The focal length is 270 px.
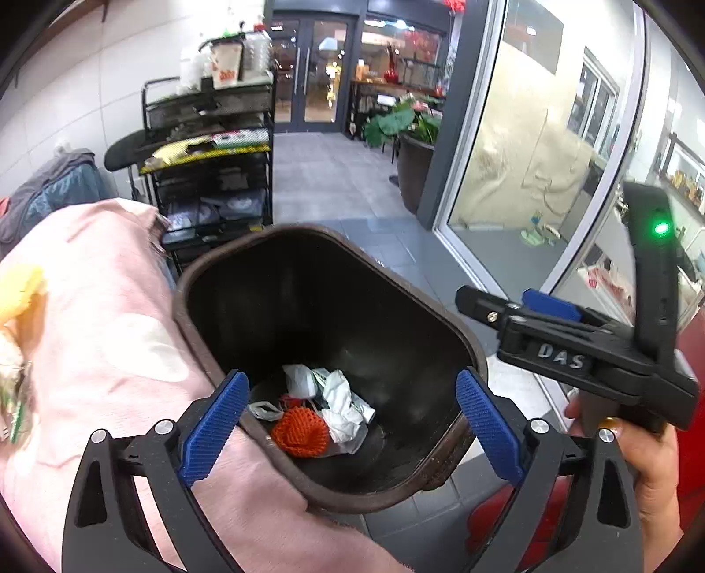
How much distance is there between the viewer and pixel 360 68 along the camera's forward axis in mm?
2937

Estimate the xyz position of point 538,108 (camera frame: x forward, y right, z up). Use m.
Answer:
(1.061, 1.135, 1.154)

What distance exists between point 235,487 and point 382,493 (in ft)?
0.313

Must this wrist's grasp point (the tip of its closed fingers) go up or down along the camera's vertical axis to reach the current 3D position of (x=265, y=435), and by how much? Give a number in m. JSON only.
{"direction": "down", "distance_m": 0.060}

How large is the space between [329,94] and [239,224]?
3904 millimetres

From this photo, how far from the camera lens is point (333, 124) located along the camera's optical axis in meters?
3.669

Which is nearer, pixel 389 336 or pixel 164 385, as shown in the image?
pixel 164 385

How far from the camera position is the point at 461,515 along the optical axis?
57.6 cm

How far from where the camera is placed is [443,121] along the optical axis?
3.955ft

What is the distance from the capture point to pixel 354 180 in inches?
95.52

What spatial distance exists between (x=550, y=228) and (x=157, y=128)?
2.594 meters

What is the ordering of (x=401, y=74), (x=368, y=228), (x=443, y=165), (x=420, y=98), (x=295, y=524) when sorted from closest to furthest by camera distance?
(x=295, y=524) → (x=443, y=165) → (x=368, y=228) → (x=420, y=98) → (x=401, y=74)

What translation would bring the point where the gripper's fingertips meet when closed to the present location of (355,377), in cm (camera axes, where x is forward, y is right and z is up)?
(32.4, 0.3, -10.6)

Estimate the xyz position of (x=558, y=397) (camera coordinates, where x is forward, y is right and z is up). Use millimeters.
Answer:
(837, 862, -427)

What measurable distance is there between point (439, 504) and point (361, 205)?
1.980 metres

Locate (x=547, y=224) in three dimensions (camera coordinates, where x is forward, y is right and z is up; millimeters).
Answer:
(1834, 1663, 614)

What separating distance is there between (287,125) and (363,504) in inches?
176.91

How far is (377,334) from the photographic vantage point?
0.353 meters

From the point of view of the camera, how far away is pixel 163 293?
0.222 m

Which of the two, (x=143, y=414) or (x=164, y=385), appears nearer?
(x=143, y=414)

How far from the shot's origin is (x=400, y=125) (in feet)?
5.226

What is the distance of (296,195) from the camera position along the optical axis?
208.2cm

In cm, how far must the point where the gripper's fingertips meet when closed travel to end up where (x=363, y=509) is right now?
10.2

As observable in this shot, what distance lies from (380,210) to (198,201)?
1.567 m

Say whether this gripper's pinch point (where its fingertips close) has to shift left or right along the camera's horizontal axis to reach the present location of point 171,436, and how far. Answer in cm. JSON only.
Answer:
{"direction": "left", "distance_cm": 5.5}

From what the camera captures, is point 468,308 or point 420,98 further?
point 420,98

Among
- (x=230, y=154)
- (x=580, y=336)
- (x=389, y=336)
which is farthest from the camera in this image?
(x=230, y=154)
